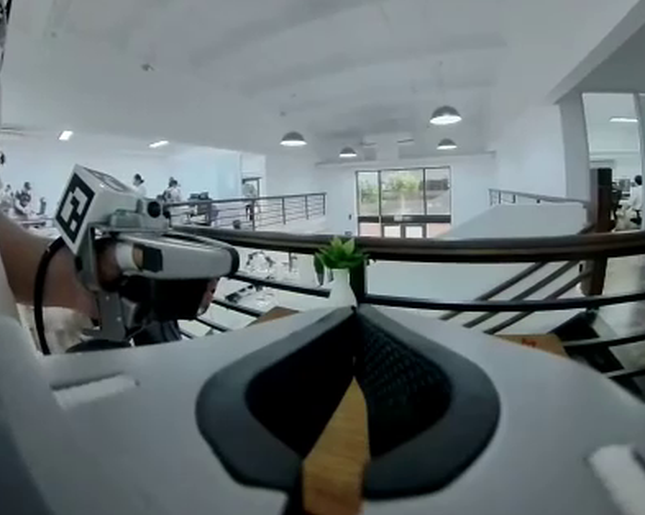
How far from the camera would you say pixel (393,241) is (meters)? Leave out the unit.
0.84
Is the separation between pixel (347,27) and the camera under 2 meters? Return a boolean.
False
Checking: how far is pixel (353,248) from my camera right now (meters)? Leave out the unit.
0.85
Any idea how far pixel (353,40) is from pixel (427,205) (meters)? Leave out the unit.
4.65
What's the camera depth reading for pixel (191,89) (meters)? Leave out the unit.
4.00
